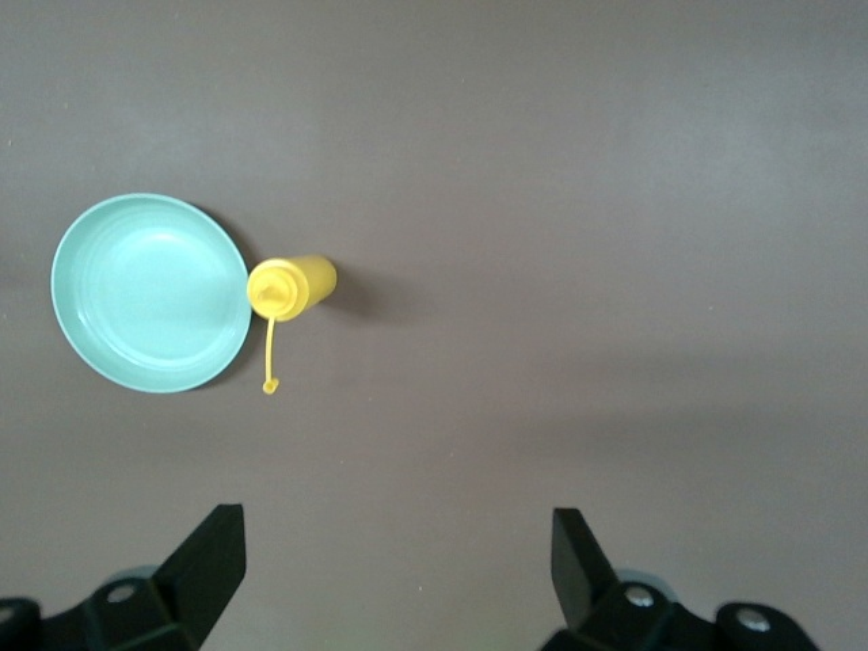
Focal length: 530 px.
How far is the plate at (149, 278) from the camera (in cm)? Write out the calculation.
Actual span ≈ 19.8 cm
Opposite edges: (151, 194), (151, 391)
Apparent span = 391 - 194 = 197 px
Depth = focal length · actual span / apparent span = 530 · 19.8 / 197 = 53.3 cm
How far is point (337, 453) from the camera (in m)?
0.575
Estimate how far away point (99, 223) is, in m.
0.512
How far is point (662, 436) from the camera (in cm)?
57.1
